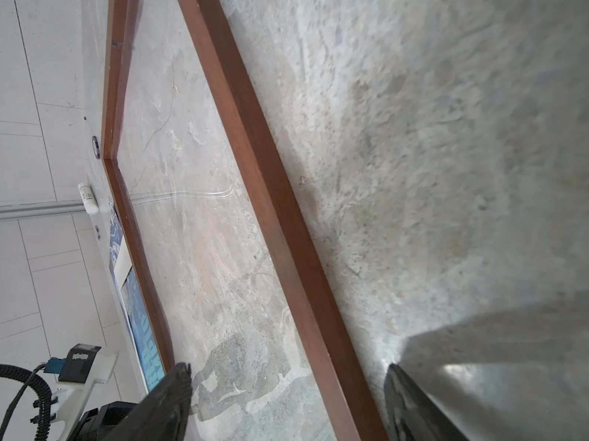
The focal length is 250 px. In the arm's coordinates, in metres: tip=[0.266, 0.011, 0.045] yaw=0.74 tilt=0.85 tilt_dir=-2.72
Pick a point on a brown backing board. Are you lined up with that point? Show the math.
Brown backing board: pixel (354, 417)
Spot straight below the gripper: (324, 350)
Offset right in the image ~ 0.017 m
Offset up in the image ~ -0.022 m
Image right, in the arm's axes = (cos(yaw), sin(yaw)) = (cos(0.74), sin(0.74)) = (0.738, 0.674)
Image up, in the arm's axes = (-sin(yaw), cos(yaw)) = (-0.674, 0.738)
Move = offset right * image right + offset up * image up = 0.017 * (0.738, 0.674) + (-0.022) * (-0.674, 0.738) = (0.027, -0.005) m
Target = tip + move = (0.266, 0.011) + (0.027, -0.005) = (0.293, 0.006) m
Distance to move = sqrt(0.027**2 + (-0.005)**2) = 0.027 m
Lined up (within 0.02 m)? 0.027 >= 0.02, so no
